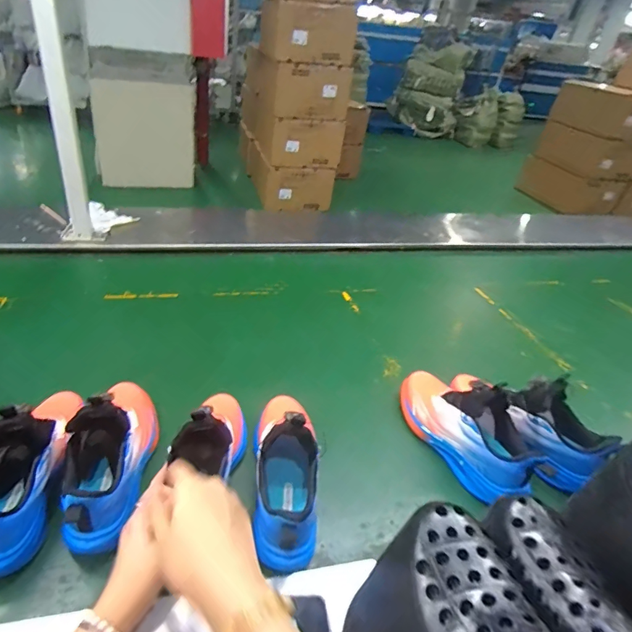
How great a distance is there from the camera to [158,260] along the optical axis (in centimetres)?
99.3

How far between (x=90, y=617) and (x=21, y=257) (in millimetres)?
830

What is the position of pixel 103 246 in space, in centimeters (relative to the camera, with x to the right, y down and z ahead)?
(-52.5, -17.3, 98.7)

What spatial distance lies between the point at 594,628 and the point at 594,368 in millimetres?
773

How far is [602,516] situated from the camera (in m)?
0.434

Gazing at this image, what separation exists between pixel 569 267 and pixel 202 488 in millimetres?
1390

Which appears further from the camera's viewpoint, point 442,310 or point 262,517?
point 442,310

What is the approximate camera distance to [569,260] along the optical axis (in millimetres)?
1441

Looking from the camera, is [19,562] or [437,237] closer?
[19,562]

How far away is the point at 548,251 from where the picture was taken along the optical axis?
4.957ft

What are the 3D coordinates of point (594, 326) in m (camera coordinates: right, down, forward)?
(0.677, 0.022, 1.109)

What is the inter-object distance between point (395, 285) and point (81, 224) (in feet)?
2.617

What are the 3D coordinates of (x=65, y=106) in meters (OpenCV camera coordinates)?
(-0.558, -0.467, 0.864)

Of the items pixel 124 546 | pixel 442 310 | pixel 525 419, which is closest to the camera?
pixel 124 546

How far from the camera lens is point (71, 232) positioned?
99.6 centimetres

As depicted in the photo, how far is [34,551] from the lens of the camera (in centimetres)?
47.8

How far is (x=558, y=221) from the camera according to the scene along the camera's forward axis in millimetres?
2021

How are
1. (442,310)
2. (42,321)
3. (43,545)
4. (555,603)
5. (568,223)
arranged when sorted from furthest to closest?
(568,223), (442,310), (42,321), (43,545), (555,603)

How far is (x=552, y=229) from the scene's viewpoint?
201.5 cm

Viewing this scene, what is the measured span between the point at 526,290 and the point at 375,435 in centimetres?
73.3

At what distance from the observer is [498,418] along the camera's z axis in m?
0.677

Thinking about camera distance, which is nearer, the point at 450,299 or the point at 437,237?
the point at 450,299

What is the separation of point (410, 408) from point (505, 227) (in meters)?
1.475
